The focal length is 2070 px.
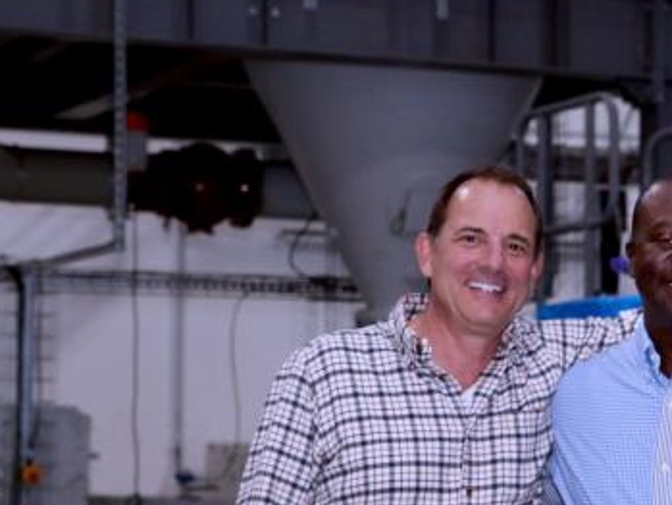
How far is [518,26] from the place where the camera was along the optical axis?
8.80 meters

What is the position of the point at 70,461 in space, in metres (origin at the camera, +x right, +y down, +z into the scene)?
(-1.21, 0.96, 9.60)

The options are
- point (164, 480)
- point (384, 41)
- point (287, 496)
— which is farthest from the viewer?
point (164, 480)

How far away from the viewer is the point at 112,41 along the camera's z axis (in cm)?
830

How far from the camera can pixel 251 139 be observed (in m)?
12.1

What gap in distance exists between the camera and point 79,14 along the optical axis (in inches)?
329

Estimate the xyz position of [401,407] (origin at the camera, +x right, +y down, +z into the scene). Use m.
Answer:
(0.09, 0.22, 2.88)

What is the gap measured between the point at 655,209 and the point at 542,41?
603 centimetres

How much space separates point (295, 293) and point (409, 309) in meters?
9.59

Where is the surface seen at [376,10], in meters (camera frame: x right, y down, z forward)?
(0.17, -0.99, 8.57)

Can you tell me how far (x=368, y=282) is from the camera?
8948 millimetres

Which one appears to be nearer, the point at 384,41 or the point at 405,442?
the point at 405,442

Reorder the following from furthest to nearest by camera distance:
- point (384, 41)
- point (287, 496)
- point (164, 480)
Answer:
point (164, 480) > point (384, 41) > point (287, 496)

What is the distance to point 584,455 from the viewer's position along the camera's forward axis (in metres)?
2.87

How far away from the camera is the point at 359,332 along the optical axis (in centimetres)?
295

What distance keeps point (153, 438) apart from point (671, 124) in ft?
20.5

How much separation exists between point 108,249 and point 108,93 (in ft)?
9.37

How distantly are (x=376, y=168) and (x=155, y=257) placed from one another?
555 centimetres

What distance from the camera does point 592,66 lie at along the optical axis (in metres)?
8.86

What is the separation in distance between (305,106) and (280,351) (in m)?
5.72

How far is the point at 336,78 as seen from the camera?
348 inches

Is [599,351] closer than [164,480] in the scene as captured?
Yes
